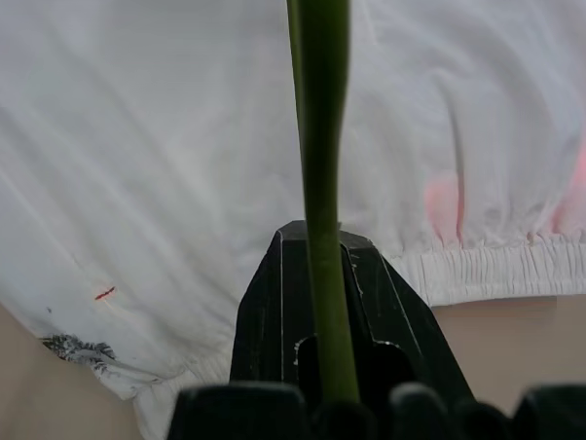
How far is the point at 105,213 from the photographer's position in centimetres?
16.2

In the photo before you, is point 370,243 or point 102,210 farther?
point 102,210

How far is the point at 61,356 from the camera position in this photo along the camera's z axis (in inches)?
6.16

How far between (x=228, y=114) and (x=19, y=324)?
0.127 m

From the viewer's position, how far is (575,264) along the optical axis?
7.54 inches

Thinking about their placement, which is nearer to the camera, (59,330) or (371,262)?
(371,262)

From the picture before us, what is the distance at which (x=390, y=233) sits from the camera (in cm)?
17.4

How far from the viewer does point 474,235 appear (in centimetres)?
18.5

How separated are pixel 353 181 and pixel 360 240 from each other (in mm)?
111

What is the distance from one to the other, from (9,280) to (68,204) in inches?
1.48

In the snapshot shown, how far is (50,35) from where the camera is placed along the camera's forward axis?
0.167 metres

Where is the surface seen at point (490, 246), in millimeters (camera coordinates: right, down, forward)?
(95, 13, 186)

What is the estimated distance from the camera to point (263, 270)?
73mm

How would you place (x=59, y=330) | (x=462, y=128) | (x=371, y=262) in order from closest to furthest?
1. (x=371, y=262)
2. (x=59, y=330)
3. (x=462, y=128)

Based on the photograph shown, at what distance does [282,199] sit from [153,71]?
85 mm

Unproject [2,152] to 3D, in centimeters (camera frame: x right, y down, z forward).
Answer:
(-12.0, -2.8, 15.6)

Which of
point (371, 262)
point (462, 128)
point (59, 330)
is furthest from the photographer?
point (462, 128)

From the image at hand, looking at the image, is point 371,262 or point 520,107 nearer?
point 371,262

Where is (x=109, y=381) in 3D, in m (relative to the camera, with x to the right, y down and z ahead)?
(-0.076, 0.067, 0.159)

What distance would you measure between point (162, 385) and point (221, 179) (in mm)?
90

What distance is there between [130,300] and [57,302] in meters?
0.030

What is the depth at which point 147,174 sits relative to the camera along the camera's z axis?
0.170m

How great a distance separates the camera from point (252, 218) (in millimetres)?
178
